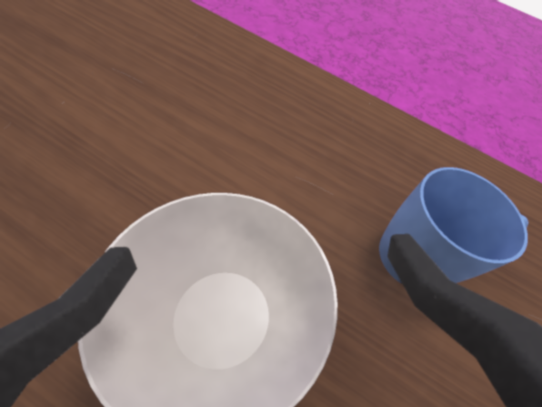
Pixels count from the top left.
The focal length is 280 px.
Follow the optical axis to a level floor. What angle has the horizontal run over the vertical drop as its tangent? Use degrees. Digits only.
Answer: 35
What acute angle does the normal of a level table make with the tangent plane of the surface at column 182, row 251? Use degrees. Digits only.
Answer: 32
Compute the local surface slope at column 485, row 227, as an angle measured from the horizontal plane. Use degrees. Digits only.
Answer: 87
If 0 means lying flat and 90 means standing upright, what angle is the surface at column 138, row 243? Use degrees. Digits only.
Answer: 75
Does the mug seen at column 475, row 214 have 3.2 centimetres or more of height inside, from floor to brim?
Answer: yes
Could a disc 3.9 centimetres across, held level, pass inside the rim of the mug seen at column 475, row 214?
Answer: yes
